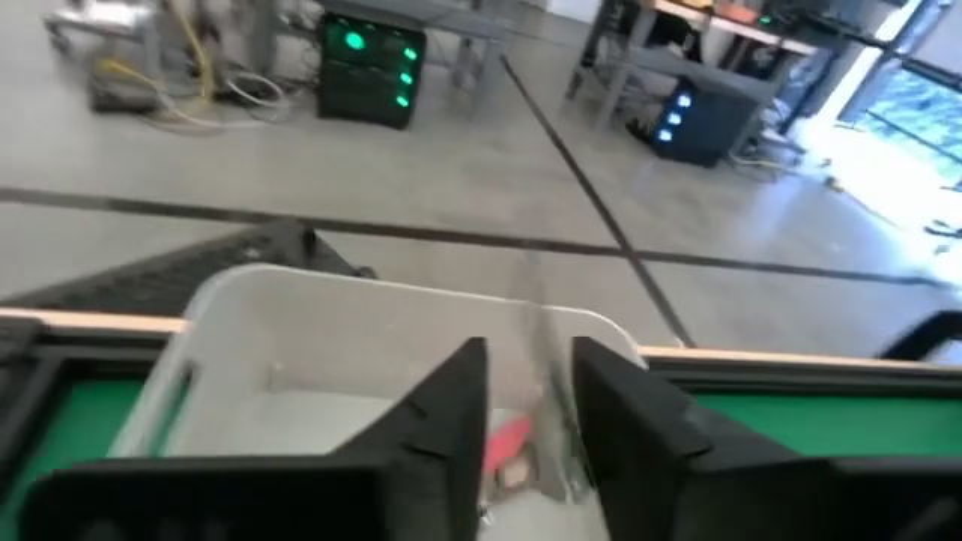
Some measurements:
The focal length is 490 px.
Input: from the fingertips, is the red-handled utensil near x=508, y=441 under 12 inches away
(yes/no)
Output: Yes.
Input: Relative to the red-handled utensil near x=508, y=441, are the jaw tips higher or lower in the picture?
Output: Higher.
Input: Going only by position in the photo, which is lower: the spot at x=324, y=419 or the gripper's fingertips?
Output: The spot at x=324, y=419.
